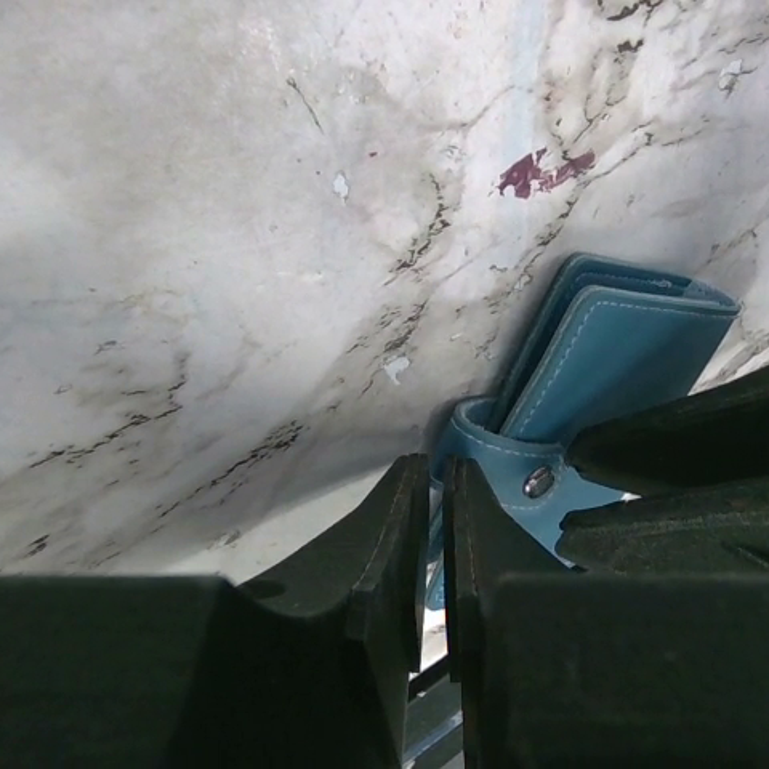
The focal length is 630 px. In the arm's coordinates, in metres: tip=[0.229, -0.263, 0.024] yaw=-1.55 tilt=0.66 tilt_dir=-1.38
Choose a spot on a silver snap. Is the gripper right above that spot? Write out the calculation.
Silver snap: pixel (537, 484)
Spot straight below the gripper: (412, 443)
Gap right in the picture ≈ 0.024 m
Gap up in the picture ≈ -0.015 m
Picture right, in the arm's axes = (cos(yaw), sin(yaw)) = (cos(-1.55), sin(-1.55)) = (0.021, -1.000)
Picture up, in the arm's axes = (-sin(yaw), cos(yaw)) = (1.000, 0.021)
Move = gap right · picture right + gap up · picture up = 0.024 · (0.021, -1.000) + (-0.015) · (1.000, 0.021) = (-0.014, -0.024) m
New position = tip + move = (0.229, -0.263) + (-0.014, -0.024) = (0.215, -0.287) m
Distance to move = √((-0.014)² + (-0.024)²) = 0.028 m
Lined up (within 0.02 m)? 0.028 ≥ 0.02, so no
